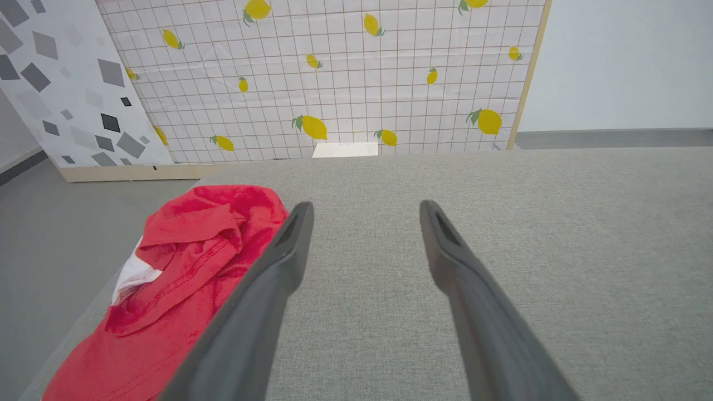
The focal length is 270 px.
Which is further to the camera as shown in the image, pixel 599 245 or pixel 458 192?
pixel 458 192

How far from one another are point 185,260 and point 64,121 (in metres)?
1.25

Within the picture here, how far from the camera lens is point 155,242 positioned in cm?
22.7

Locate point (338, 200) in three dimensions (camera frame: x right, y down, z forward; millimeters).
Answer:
(-20, 14, 355)

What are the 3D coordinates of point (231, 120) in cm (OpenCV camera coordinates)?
(-42.9, -24.3, 94.5)

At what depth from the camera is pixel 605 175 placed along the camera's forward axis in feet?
1.18

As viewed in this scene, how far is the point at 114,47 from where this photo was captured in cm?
80.3

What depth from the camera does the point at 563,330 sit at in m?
0.20

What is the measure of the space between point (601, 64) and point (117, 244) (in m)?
1.76

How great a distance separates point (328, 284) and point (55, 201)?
1.48 m

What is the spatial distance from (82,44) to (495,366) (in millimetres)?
1246

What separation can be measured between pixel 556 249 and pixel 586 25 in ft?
3.32

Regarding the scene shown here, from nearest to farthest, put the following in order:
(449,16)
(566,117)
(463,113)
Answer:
1. (449,16)
2. (463,113)
3. (566,117)

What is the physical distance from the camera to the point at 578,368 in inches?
7.23

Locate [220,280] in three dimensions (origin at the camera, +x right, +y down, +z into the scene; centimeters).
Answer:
(-11.0, 7.4, 22.1)

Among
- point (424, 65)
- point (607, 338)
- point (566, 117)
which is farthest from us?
point (566, 117)

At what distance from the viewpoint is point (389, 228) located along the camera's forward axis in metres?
0.31

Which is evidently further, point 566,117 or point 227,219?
point 566,117

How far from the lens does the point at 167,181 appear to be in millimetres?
1126

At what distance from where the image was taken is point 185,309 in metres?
0.20

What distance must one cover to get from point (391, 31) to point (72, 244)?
1238mm

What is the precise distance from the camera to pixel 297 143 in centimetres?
99.2

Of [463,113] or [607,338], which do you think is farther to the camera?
[463,113]
